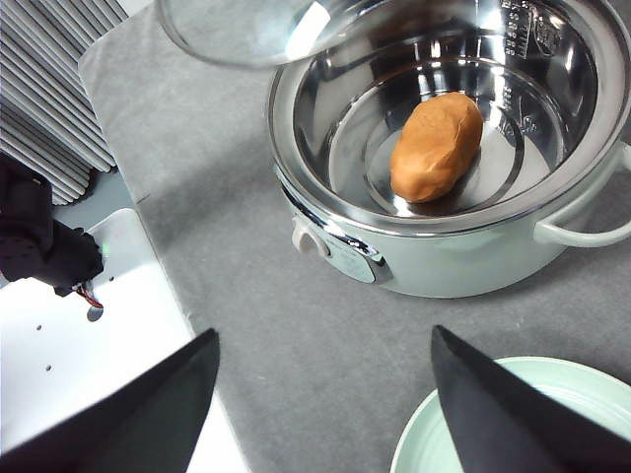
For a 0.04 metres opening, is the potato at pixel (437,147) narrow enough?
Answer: No.
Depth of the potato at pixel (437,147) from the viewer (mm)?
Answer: 318 millimetres.
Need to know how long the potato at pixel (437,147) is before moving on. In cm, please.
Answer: 8.9 centimetres.
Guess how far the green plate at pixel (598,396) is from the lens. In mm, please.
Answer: 303 millimetres.
